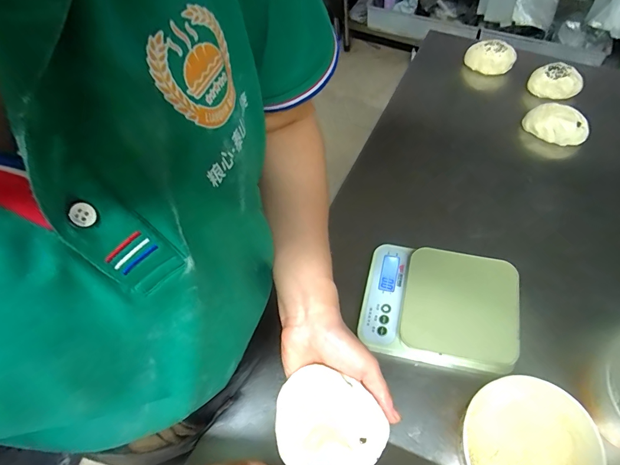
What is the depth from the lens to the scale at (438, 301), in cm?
46.7
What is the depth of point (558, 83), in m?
0.66
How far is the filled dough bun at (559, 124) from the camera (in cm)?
62.4
